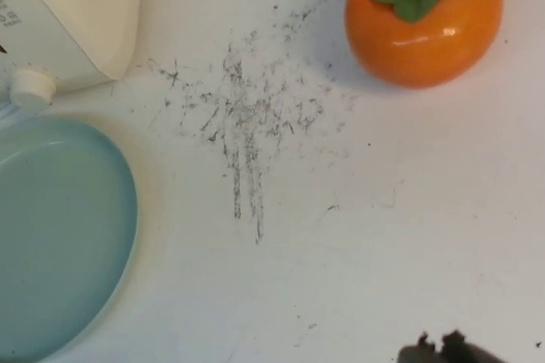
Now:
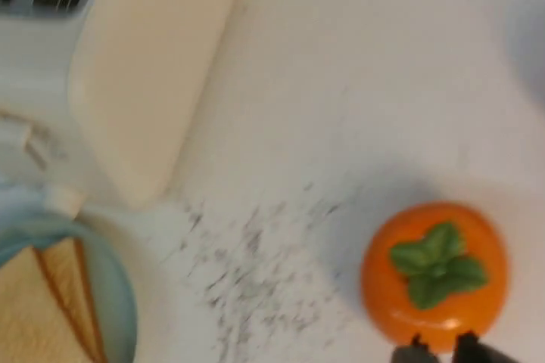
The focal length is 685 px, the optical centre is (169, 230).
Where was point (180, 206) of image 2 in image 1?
[154, 72]
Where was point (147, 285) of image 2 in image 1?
[141, 151]
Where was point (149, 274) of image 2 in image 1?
[141, 140]
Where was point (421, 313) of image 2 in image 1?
[417, 26]
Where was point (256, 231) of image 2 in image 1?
[236, 63]
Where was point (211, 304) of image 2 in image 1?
[211, 140]
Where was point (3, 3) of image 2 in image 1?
out of view
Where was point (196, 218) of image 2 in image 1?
[173, 75]
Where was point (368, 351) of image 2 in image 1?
[384, 115]
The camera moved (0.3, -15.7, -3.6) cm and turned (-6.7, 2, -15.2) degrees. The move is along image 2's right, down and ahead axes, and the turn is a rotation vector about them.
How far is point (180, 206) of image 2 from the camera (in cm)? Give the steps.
Match in image 1: (154, 72)
Lens distortion: small
Corrected for the turn = (154, 72) rotated by (6.7, -2, 15.2) degrees = (184, -16)
Shift in y = -16 - 206 = -222 px
Pixels from centre = -16 - 230 = -246 px
Depth = (focal length × move down - pixels from centre × move ahead) / shift = (685 × (-15.7) - (-246) × (-3.6)) / (-222) = (-10754.5 - 885.6) / (-222) = -11640.1 / (-222) = 52.4 cm
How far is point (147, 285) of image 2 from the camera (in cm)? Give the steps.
Match in image 1: (141, 151)
Lens distortion: small
Corrected for the turn = (141, 151) rotated by (6.7, -2, 15.2) degrees = (149, 61)
Shift in y = 61 - 285 = -224 px
Pixels from centre = 61 - 230 = -169 px
Depth = (focal length × move down - pixels from centre × move ahead) / shift = (685 × (-15.7) - (-169) × (-3.6)) / (-224) = (-10754.5 - 608.4) / (-224) = -11362.9 / (-224) = 50.7 cm
